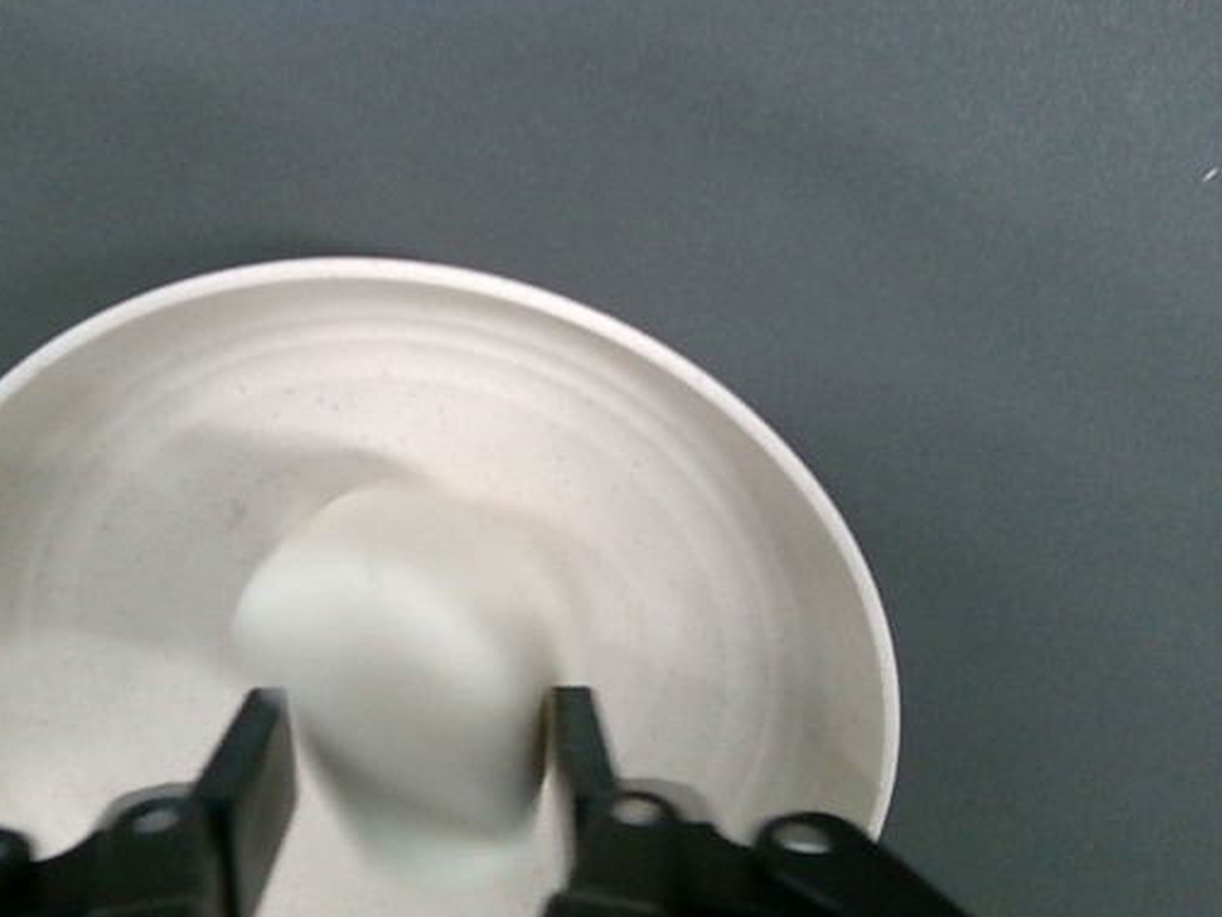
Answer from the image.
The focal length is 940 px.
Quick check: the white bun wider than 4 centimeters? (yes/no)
yes
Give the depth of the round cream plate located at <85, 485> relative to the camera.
roughly 18.1 centimeters
